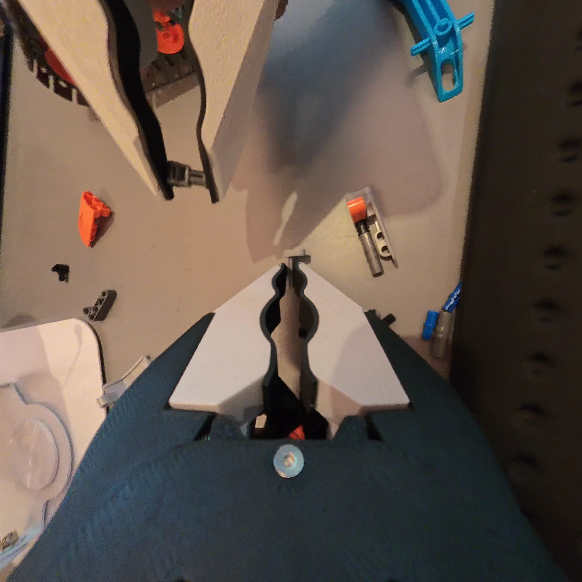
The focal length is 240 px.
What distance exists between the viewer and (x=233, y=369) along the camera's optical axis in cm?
7.2

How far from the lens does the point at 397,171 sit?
0.456ft

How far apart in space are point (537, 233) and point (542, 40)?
0.267ft

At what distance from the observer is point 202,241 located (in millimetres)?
178

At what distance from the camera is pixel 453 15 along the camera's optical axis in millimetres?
118

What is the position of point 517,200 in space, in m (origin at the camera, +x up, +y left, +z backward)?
(0.039, -0.098, -0.106)

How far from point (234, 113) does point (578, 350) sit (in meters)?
0.155

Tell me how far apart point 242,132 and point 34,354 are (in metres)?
0.289

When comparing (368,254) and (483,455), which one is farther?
(368,254)

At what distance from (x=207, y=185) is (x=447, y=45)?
0.464 feet

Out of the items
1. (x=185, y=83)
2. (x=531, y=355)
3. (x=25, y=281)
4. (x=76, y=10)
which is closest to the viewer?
(x=76, y=10)

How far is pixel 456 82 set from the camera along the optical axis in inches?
5.02

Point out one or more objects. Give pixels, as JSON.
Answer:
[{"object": "grey pin", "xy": [294, 263]}]

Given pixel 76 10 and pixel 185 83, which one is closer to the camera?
pixel 76 10

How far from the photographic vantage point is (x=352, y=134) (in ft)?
0.481

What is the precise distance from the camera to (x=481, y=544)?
39mm

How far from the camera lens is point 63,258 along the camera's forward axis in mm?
222

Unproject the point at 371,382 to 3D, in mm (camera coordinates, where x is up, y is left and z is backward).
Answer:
(-26, -23, -69)
